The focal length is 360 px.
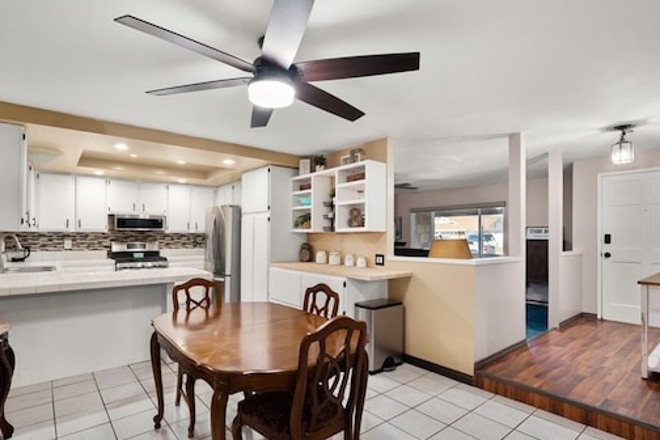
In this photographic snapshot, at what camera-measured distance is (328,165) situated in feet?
15.5

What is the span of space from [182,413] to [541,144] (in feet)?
14.6

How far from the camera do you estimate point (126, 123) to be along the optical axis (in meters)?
3.42

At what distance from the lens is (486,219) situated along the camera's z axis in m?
7.38

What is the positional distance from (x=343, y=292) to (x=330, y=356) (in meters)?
1.89

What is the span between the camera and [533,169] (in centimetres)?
577

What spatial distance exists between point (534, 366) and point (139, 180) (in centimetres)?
551

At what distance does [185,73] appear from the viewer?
7.82 ft

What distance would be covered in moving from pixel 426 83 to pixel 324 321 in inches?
69.3

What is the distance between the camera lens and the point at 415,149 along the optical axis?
4582mm

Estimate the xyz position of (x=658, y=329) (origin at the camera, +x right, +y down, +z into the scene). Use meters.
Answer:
(3.82, 1.29, 4.32)

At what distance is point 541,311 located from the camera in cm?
578

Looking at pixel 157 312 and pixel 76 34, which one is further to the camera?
pixel 157 312

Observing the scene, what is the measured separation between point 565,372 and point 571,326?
1.82m

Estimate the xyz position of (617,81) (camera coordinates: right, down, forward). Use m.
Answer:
(1.96, -0.94, 2.59)

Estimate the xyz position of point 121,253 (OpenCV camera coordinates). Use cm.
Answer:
(-318, 51, 539)

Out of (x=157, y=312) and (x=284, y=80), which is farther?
(x=157, y=312)

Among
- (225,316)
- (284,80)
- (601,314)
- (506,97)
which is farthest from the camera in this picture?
(601,314)

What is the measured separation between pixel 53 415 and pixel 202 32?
2.68m

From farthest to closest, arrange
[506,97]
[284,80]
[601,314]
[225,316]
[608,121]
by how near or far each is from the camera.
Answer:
[601,314], [608,121], [506,97], [225,316], [284,80]

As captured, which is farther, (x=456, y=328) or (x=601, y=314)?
(x=601, y=314)

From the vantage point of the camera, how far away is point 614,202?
4869mm

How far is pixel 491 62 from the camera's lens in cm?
228
